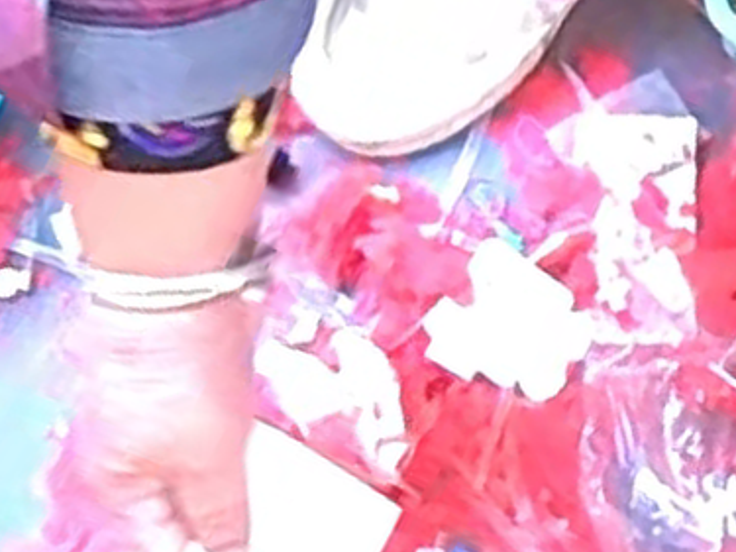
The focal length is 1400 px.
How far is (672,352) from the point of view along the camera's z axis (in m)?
0.599

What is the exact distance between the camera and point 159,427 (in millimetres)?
456

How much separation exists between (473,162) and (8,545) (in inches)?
10.17

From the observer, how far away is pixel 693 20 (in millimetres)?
643

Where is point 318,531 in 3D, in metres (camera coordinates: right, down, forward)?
(-0.018, 0.093, 0.517)

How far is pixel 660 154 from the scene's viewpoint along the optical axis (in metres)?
0.620

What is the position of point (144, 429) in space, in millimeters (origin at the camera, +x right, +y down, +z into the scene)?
(-69, 48, 457)

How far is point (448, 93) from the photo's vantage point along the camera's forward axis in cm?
62.2

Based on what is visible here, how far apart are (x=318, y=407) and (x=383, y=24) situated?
0.169 metres

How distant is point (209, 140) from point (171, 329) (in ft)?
0.220

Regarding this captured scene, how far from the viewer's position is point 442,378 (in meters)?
0.600

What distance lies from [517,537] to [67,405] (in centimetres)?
20.4

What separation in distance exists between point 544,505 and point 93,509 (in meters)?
0.193

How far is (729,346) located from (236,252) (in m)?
0.243

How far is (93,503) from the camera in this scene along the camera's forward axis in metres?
0.621

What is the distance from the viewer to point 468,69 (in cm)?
61.6

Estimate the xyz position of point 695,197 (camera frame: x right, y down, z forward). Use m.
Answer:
(0.146, -0.036, 0.617)

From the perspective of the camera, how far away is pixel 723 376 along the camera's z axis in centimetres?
58.7
